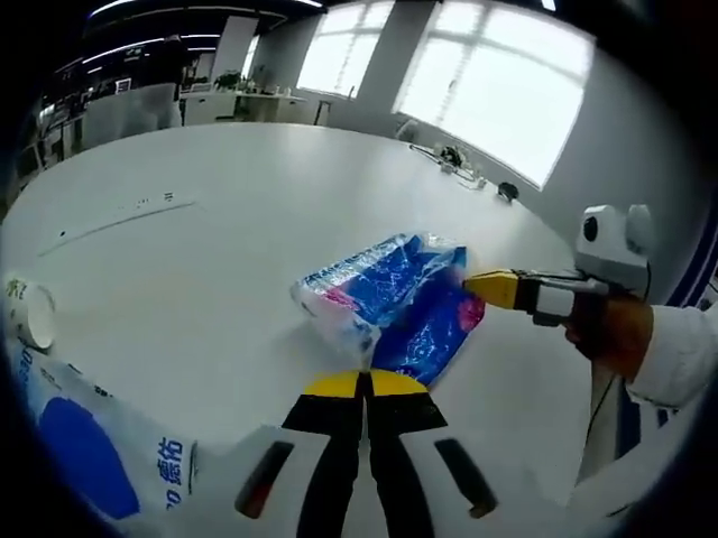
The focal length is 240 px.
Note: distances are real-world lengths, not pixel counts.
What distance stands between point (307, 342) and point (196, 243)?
156 mm

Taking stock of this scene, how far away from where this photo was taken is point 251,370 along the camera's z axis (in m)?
0.135

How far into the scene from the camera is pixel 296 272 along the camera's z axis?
217mm

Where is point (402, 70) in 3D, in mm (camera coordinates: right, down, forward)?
(406, -2156, 1919)

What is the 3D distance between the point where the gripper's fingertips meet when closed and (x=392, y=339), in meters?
0.022

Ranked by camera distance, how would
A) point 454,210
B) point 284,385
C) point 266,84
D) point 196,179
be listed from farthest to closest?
point 266,84 > point 454,210 > point 196,179 > point 284,385

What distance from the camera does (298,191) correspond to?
13.58 inches

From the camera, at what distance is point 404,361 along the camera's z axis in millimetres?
130

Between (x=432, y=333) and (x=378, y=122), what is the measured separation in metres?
2.803

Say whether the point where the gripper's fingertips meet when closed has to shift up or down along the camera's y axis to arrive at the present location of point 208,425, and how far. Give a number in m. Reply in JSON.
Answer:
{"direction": "down", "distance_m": 0.046}

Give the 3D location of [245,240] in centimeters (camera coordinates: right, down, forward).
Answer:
(-12.7, -2.7, 22.6)

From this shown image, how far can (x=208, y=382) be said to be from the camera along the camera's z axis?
0.376 feet

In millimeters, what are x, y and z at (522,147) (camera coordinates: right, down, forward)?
(1312, -990, 1472)

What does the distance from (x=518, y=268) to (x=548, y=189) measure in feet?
5.392

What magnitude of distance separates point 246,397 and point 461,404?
16.4 centimetres

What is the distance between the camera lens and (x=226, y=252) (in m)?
0.204

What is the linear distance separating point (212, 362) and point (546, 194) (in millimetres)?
2131

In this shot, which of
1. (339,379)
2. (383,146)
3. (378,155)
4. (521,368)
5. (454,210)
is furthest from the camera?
(383,146)

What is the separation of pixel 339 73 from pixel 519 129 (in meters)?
2.606

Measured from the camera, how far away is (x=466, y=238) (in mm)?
420

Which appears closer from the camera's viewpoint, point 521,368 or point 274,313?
point 274,313

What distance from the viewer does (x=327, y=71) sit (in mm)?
2703

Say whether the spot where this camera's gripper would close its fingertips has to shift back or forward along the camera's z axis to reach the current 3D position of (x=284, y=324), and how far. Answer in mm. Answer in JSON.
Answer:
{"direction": "forward", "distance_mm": 47}

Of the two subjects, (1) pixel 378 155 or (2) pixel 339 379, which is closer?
(2) pixel 339 379

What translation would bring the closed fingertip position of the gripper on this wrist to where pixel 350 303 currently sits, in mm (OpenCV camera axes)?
(-6, -28, 13)

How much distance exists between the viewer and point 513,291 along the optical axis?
0.164 m

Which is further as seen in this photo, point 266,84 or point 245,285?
point 266,84
